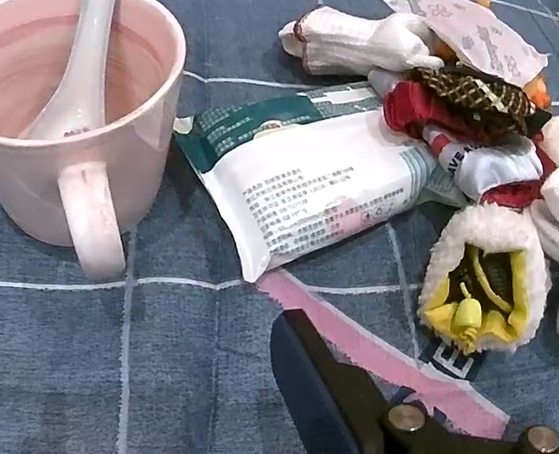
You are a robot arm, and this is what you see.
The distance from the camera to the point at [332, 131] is 8.8 inches.
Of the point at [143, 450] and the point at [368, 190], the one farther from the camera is the point at [368, 190].
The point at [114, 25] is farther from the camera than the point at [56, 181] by 1.6 inches.
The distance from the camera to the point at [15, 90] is 7.7 inches.
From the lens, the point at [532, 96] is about 11.2 inches away.
